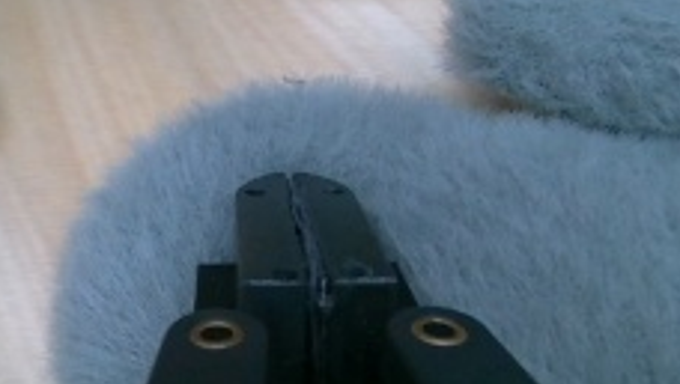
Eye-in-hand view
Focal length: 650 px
The fuzzy mitten @ 556,272 has a depth from the camera of 100 mm.
Point 410,236 appears at a camera distance of 103 mm.
Along the camera's viewing axis, point 290,340 is 77 mm out.
The estimated distance from the fuzzy mitten @ 556,272 to point 410,236 is 21 mm.
